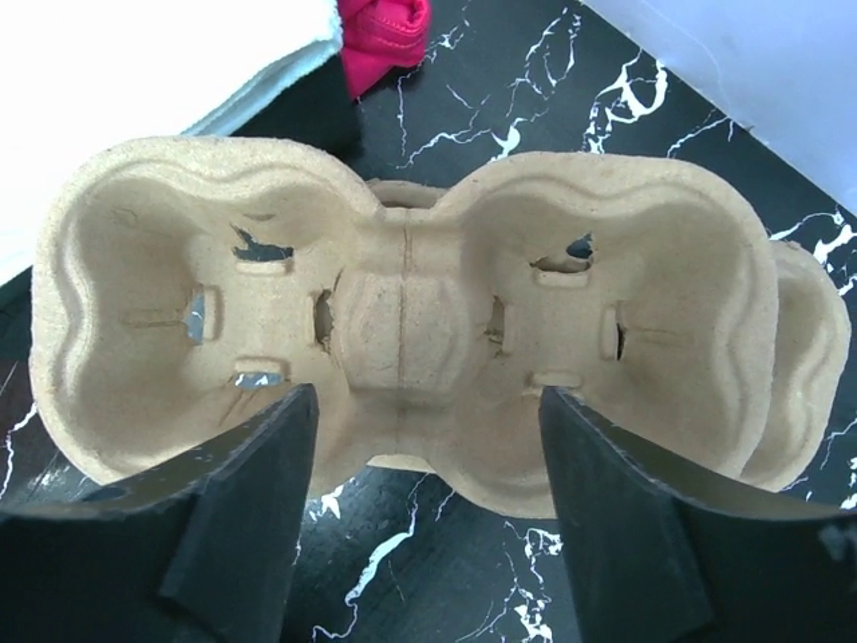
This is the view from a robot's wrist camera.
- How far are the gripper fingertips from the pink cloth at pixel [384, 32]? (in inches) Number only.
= 6.4
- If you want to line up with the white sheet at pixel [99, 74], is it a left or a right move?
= left
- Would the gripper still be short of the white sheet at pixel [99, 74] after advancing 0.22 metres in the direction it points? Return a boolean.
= False
